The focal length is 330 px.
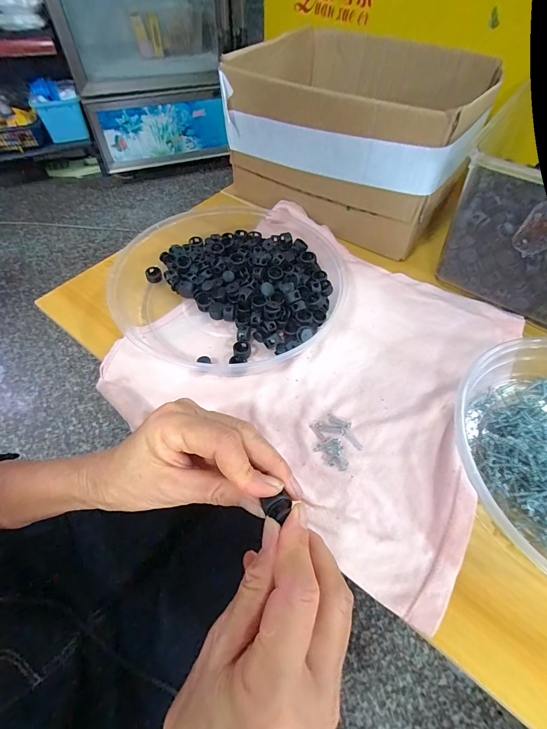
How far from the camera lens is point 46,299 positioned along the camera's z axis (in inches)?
14.74

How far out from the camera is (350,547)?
0.234 meters

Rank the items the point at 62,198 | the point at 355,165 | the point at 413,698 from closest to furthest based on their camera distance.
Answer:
the point at 355,165
the point at 413,698
the point at 62,198

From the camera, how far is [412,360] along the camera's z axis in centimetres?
32.3

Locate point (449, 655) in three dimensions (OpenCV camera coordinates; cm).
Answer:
(10.8, 17.8, 20.2)

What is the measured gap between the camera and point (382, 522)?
242mm

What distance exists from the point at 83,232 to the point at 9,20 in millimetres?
657

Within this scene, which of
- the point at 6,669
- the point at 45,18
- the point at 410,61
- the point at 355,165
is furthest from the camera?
the point at 45,18

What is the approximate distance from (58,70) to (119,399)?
158.0 cm

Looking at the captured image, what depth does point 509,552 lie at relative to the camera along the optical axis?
0.235 m

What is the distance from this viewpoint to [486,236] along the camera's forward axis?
311 mm

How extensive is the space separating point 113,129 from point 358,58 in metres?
1.215

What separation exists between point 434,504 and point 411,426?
63mm

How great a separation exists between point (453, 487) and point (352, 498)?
7.5 cm

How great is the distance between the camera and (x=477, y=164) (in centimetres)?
27.3

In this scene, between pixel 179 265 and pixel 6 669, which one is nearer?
pixel 6 669

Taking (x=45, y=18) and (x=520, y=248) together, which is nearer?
(x=520, y=248)

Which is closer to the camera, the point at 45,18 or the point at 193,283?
the point at 193,283

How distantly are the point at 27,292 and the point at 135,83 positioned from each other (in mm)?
824

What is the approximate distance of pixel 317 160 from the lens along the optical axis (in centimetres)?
36.8

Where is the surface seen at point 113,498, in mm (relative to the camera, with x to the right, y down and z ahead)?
(-102, 85, 210)

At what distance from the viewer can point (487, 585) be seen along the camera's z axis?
224 millimetres

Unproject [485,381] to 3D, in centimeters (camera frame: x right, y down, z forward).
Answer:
(19.6, 1.6, 30.5)
